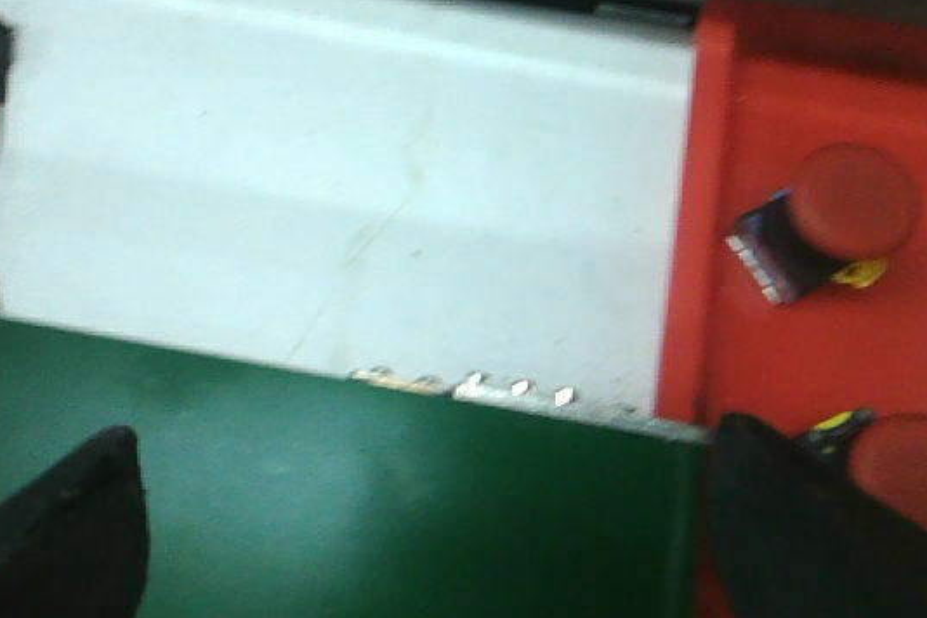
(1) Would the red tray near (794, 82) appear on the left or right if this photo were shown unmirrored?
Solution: Right
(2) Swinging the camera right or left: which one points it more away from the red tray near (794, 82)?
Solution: Left
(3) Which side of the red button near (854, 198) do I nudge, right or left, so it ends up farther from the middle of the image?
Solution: Left
